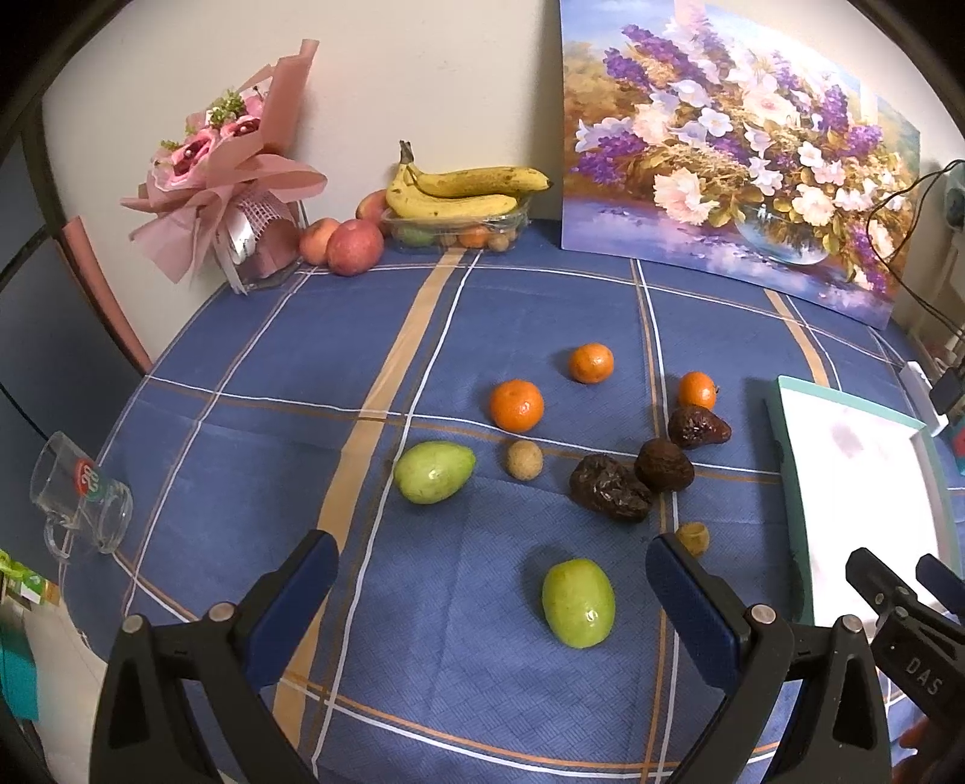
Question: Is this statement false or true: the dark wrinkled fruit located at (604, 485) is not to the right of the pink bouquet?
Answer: false

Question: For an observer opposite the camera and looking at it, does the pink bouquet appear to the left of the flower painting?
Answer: no

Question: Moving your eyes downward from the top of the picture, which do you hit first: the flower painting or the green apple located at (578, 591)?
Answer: the flower painting

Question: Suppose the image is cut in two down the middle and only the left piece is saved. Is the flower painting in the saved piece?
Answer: no

